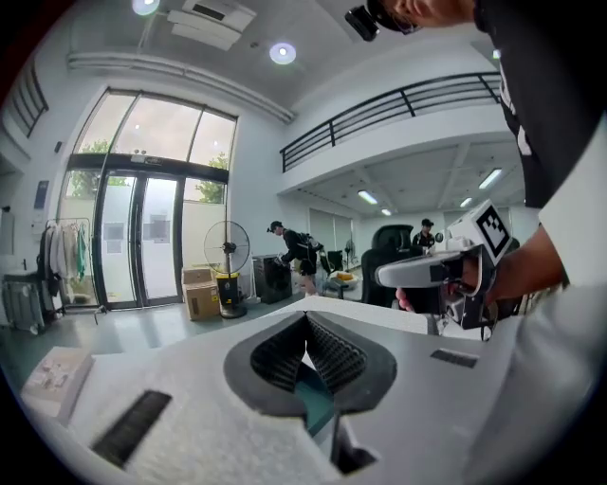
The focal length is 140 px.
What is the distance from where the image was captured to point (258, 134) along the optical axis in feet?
10.435

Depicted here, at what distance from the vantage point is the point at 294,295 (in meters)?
2.889

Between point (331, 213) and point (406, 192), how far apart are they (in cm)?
283.3

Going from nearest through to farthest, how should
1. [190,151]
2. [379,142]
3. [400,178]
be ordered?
[379,142] → [190,151] → [400,178]

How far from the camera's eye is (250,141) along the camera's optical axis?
9.955ft

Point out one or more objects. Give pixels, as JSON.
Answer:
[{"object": "green box", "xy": [315, 401]}]

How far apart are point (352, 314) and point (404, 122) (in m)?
2.692

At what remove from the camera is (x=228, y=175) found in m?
2.881

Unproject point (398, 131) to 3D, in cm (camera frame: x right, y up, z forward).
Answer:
(144.9, 169.1, 162.8)

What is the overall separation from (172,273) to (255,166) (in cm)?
295.7

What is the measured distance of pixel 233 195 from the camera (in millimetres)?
2782

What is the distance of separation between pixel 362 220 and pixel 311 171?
5.004 meters

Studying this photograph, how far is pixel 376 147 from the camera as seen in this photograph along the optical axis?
192.8 centimetres

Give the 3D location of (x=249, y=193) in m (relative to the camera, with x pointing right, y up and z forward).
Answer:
(-1.239, 1.084, 3.060)

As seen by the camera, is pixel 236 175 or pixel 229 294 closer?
pixel 229 294

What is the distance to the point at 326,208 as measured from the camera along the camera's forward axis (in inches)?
209.06

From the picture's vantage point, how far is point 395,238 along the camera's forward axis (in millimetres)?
815

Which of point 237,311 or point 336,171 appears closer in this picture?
point 237,311
